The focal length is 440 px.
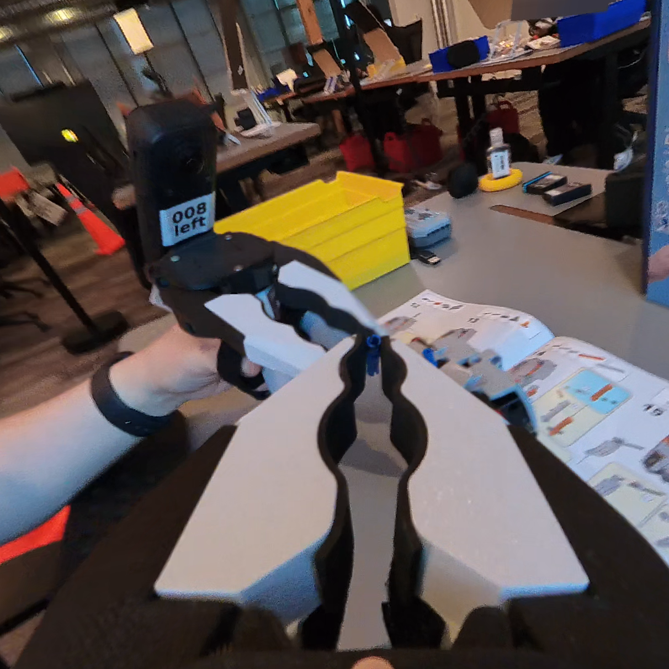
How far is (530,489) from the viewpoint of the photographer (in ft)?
0.243

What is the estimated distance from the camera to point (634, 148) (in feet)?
8.708

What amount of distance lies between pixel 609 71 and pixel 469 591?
2.666 meters

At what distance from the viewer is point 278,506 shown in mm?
76

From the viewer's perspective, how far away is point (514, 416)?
0.625 feet

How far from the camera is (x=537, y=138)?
11.681 ft

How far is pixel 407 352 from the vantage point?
11.9 cm

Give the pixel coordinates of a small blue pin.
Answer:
(371, 355)

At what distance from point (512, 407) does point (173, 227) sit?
22.8 cm

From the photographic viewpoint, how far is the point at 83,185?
199.5 cm

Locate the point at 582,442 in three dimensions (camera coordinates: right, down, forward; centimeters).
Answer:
(16.4, 7.2, 27.1)

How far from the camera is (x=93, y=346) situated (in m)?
2.842

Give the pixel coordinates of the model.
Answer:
[487, 372]

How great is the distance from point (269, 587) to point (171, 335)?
0.275 metres

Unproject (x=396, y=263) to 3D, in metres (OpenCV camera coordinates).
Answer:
(0.087, -0.092, 0.602)
